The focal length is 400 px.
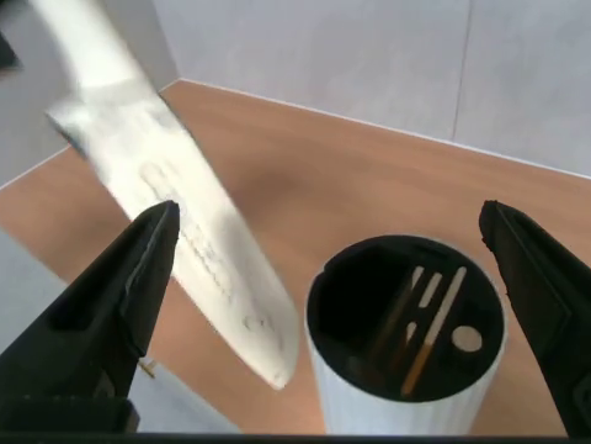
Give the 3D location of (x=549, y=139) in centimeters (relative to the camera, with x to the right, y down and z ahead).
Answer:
(37.9, -12.2, 58.6)

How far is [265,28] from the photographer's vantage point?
0.796 metres

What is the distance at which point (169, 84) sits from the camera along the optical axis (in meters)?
1.068

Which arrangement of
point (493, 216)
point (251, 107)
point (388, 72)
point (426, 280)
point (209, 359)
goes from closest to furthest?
point (493, 216) → point (426, 280) → point (209, 359) → point (388, 72) → point (251, 107)

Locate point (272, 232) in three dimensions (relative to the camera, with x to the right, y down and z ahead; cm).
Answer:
(-3.6, 1.6, 63.4)

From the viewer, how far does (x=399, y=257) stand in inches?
12.26

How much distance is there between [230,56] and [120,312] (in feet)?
3.028

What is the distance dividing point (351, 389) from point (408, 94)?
0.572 meters

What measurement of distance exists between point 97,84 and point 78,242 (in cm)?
61.6

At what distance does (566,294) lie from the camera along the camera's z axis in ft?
0.287

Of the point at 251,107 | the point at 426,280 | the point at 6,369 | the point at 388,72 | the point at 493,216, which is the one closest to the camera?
the point at 6,369

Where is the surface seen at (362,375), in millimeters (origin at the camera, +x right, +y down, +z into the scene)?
(42, 97, 254)

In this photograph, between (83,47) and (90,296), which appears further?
(83,47)

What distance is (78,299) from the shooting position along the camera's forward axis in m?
0.085

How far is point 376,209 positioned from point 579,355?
1.834 ft

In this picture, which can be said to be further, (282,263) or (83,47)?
(282,263)

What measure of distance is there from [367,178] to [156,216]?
608 millimetres

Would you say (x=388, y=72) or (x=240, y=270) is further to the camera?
(x=388, y=72)

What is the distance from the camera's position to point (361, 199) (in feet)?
2.158

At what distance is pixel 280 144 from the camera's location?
32.31 inches

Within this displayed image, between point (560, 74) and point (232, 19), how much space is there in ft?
2.040

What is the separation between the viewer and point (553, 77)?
53.0 centimetres

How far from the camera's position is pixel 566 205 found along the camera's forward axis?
1.837 ft
